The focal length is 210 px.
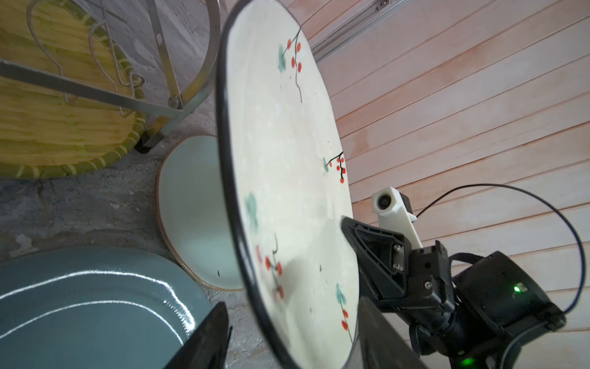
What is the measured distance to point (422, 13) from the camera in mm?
575

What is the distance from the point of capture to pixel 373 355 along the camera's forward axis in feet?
0.24

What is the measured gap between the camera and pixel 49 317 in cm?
13.6

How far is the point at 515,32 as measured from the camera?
49.3 centimetres

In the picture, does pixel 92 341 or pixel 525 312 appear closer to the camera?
pixel 92 341

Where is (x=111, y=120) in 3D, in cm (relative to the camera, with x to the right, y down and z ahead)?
(-17.6, -5.7, 20.4)

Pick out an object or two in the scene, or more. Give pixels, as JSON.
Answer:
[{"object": "pale green plate", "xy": [194, 207]}]

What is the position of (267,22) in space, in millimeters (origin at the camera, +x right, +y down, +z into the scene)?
(-14, -75, 107)

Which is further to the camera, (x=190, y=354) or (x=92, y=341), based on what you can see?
(x=92, y=341)

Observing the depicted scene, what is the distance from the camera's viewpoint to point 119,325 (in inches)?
6.47

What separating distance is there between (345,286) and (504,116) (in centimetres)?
58.3

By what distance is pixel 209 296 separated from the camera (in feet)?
0.81

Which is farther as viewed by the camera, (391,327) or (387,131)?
(387,131)

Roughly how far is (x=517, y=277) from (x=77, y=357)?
38.1 cm

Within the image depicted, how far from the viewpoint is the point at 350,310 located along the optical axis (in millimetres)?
160

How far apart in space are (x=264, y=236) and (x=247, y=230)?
0.01 m

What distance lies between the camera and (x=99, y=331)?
0.15 m

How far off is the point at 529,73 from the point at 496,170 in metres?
0.20
